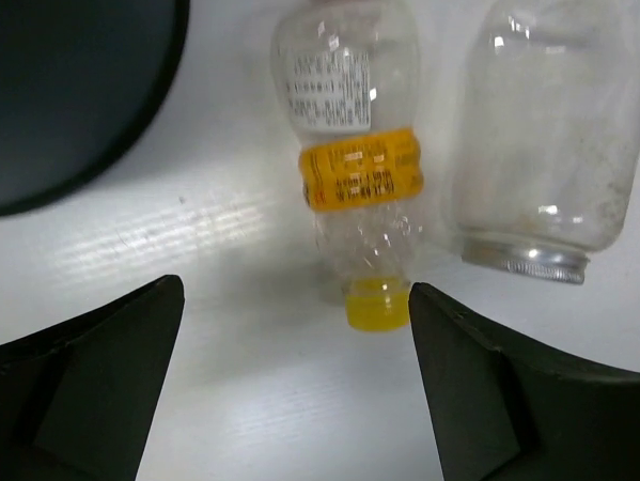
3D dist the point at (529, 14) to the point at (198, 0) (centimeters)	18.1
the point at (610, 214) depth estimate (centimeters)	24.0
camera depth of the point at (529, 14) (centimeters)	23.4
